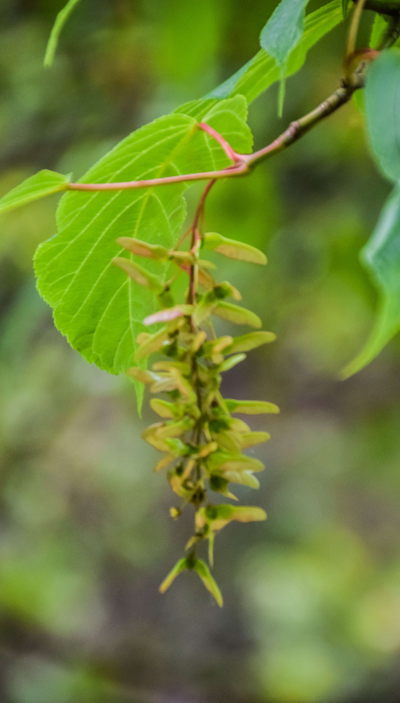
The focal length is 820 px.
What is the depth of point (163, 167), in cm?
21.4
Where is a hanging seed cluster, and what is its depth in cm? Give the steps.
Pixel: (197, 390)
Opposite edges: (195, 233), (220, 604)
Size in pixels = sqrt((220 - 195)^2 + (604 - 233)^2) = 372 px
Physical size ≈ 8.7 cm
Distance from the camera = focal length * physical size / size in pixels = 820 * 8.7 / 372 = 19.2 cm
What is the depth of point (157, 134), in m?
0.208
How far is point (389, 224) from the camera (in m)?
0.134
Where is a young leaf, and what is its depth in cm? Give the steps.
Pixel: (135, 214)
Opposite edges: (68, 340), (201, 102)
Size in pixels = sqrt((201 - 68)^2 + (340 - 102)^2) = 273 px
Physical size ≈ 7.2 cm
Distance from the camera = focal length * physical size / size in pixels = 820 * 7.2 / 273 = 21.6 cm
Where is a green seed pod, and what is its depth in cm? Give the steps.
Pixel: (228, 515)
Opposite edges: (195, 519), (265, 512)
Size in pixels = sqrt((265 - 195)^2 + (519 - 512)^2) = 70 px
Physical size ≈ 1.7 cm
Distance from the camera = focal length * physical size / size in pixels = 820 * 1.7 / 70 = 19.9 cm
